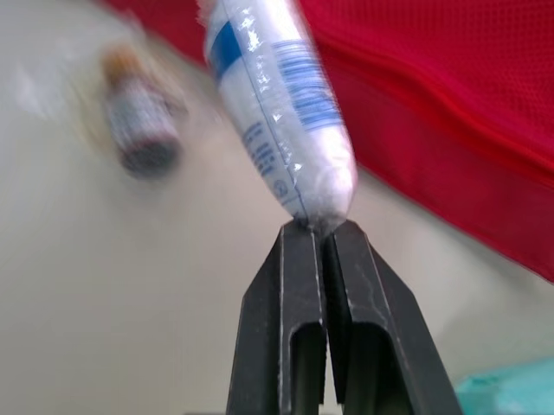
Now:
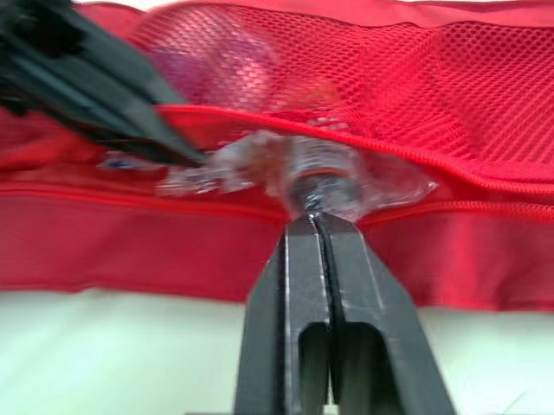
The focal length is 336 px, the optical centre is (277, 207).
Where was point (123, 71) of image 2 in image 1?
out of view
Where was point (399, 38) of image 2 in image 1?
out of view
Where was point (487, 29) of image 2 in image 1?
out of view
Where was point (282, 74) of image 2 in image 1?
out of view
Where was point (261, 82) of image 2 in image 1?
out of view
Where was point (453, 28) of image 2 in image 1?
out of view
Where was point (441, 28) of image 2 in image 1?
out of view
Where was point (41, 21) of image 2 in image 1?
out of view
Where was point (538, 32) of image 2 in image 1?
out of view
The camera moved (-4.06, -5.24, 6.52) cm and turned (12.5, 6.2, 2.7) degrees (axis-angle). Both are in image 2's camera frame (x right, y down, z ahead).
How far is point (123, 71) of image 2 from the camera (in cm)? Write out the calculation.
In image 1: out of view, so can't triangulate
Estimated depth ≈ 11.0 cm
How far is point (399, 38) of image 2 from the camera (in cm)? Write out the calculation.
In image 1: out of view, so can't triangulate
Estimated depth ≈ 17.8 cm
